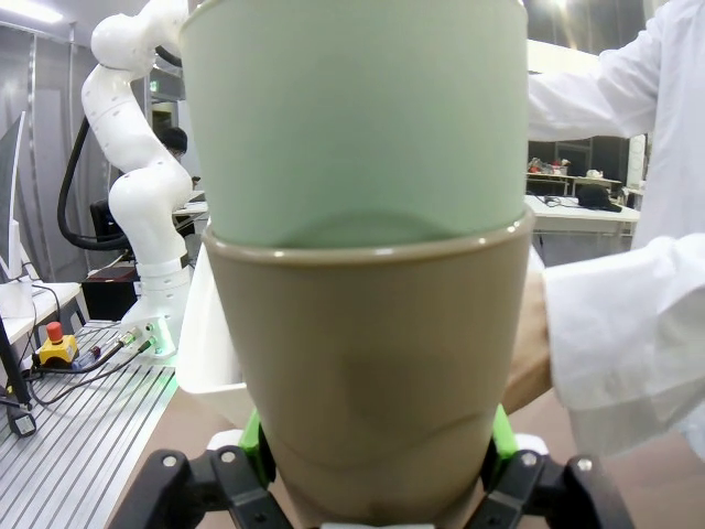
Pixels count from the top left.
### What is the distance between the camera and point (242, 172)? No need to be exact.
6 centimeters

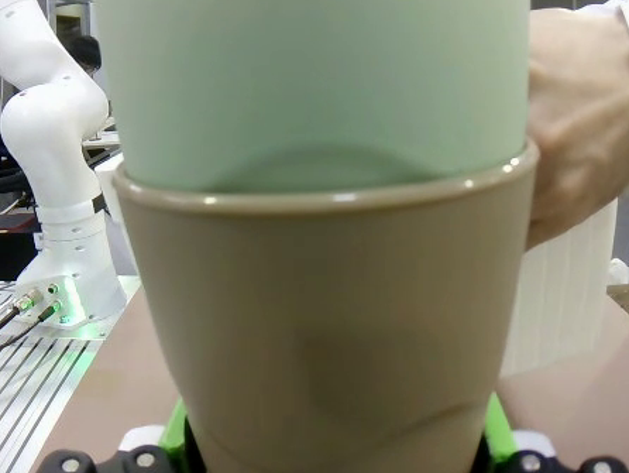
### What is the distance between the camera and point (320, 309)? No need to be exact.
7 centimeters

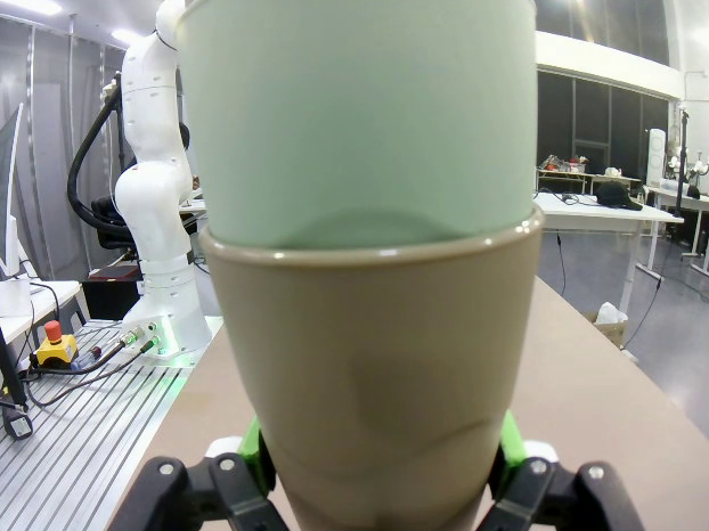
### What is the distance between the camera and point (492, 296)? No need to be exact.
6 centimeters

